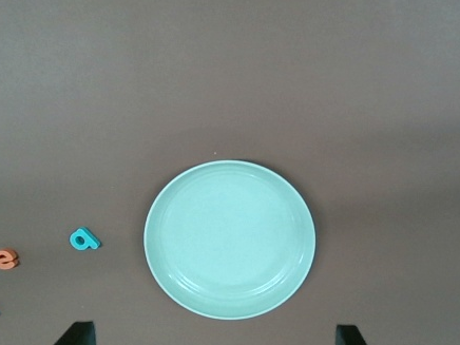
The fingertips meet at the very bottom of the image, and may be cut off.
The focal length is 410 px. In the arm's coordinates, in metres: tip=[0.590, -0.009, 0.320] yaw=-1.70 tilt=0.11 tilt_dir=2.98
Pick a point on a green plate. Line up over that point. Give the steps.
Green plate: pixel (229, 240)
Spot straight below the gripper: (234, 176)
Offset right in the image: about -0.008 m
Offset up in the image: about -0.080 m
Image right, in the arm's axes = (cos(yaw), sin(yaw)) = (cos(-1.70), sin(-1.70)) = (-0.129, -0.992)
Image up, in the arm's axes = (-sin(yaw), cos(yaw)) = (0.992, -0.129)
Move = offset right * image right + offset up * image up = -0.008 * (-0.129, -0.992) + (-0.080) * (0.992, -0.129) = (-0.078, 0.018) m
New position = tip + move = (0.590, -0.009) + (-0.078, 0.018) = (0.512, 0.009) m
Length of the move = sqrt((-0.078)^2 + 0.018^2) = 0.080 m
Already lined up (within 0.02 m)? 0.080 >= 0.02, so no
